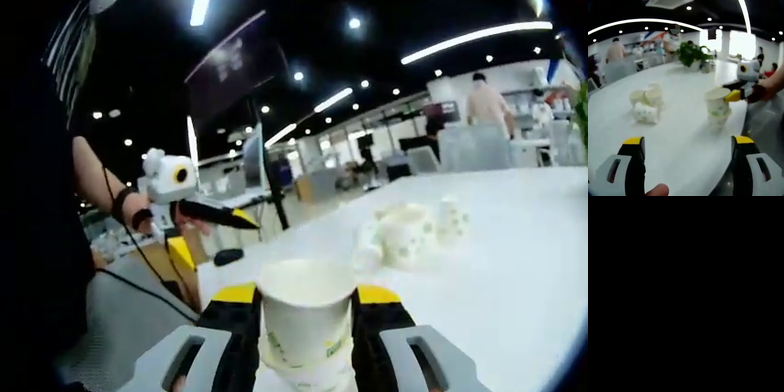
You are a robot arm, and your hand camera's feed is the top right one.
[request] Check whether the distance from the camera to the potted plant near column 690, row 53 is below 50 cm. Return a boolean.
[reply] false
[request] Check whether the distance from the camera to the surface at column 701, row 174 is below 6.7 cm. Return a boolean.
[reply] false
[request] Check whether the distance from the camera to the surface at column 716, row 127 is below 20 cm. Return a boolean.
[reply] false
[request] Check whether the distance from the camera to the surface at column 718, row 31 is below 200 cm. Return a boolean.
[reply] false
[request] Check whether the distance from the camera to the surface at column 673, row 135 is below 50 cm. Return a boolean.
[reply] true
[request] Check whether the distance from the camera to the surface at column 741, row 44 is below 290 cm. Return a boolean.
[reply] false
